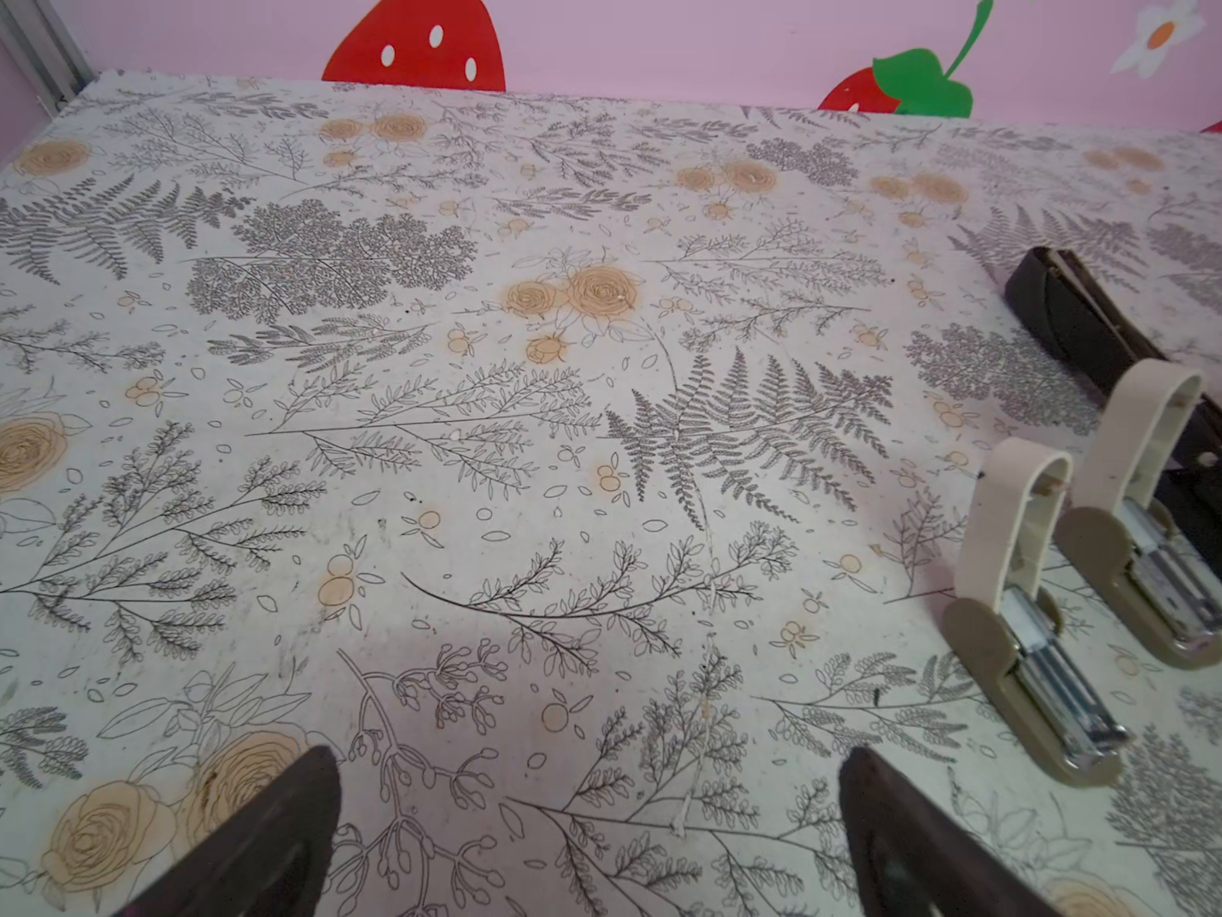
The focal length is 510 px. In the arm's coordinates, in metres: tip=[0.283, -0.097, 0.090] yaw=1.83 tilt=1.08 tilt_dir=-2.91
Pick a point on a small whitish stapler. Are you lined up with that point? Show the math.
Small whitish stapler: pixel (1003, 619)
Where the gripper would land if lowered straight down: (573, 816)
Offset right in the image ≈ 0.152 m
Offset up in the image ≈ 0.054 m
Image right, in the arm's axes = (cos(yaw), sin(yaw)) = (cos(1.83), sin(1.83)) = (-0.256, 0.967)
Image up, in the arm's axes = (-sin(yaw), cos(yaw)) = (-0.967, -0.256)
Move = offset right × image right + offset up × image up = 0.152 × (-0.256, 0.967) + 0.054 × (-0.967, -0.256) = (-0.091, 0.133) m
Target = tip + move = (0.283, -0.097) + (-0.091, 0.133) = (0.192, 0.036) m
Length of the move = √((-0.091)² + 0.133²) = 0.161 m
Lined up (within 0.02 m)? 0.161 ≥ 0.02, so no
